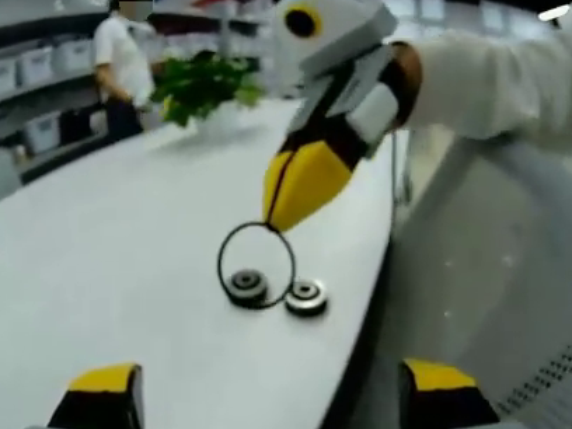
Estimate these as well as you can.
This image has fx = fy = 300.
What depth direction, closer to the camera or farther from it, takes the small metal wheel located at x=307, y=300 to the plant?
[A] farther
[B] closer
A
which way does the small metal wheel need to move to get to the plant? left or right?
[A] right
[B] left
B
Is the small metal wheel too wide for fingers limited to a 2 cm opening?
[A] Yes
[B] No
A
In this photo, which way must the plant travel vertically to reach the small metal wheel: up or down?
[A] down
[B] up
A
